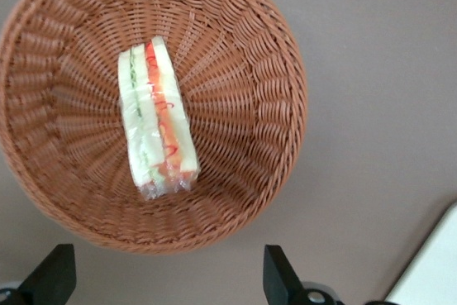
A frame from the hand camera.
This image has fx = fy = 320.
[request] If this photo were flipped vertically, which side would the sandwich be on, right or left?
1) left 2) right
[reply] 1
[request] If arms enter from the left and right edges of the photo and the nearer arm always does the grasp, should the right arm take the tray at pixel (437, 275)?
1) yes 2) no
[reply] 1
[request] Which side should I shove the sandwich from, right or left, so it slides out of the frame across the closer side edge?
1) right 2) left
[reply] 1
